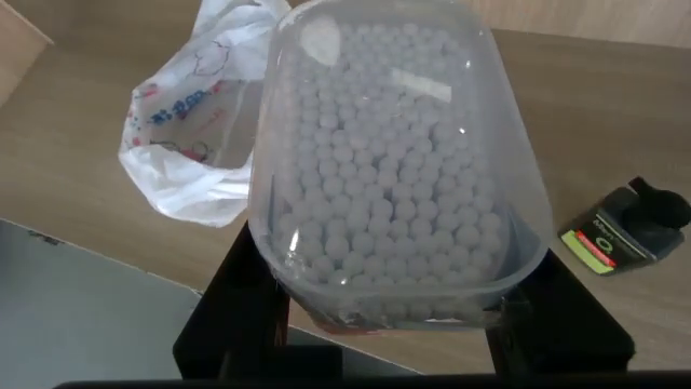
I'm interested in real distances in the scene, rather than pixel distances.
| the spot at pixel x=34, y=267 distance from the spot at pixel x=618, y=293 | 184 cm |
| camera-nearest of the spot at pixel x=221, y=96 and the spot at pixel x=618, y=293 | the spot at pixel x=618, y=293 |
| distant one of the spot at pixel x=34, y=267, the spot at pixel x=623, y=122 | the spot at pixel x=34, y=267 |
| spatial distance the spot at pixel x=221, y=96 to the spot at pixel x=27, y=83 | 42 cm |
| direct distance the spot at pixel x=623, y=122–the spot at pixel x=131, y=257 | 68 cm |
| the spot at pixel x=24, y=80 depth | 65 cm |
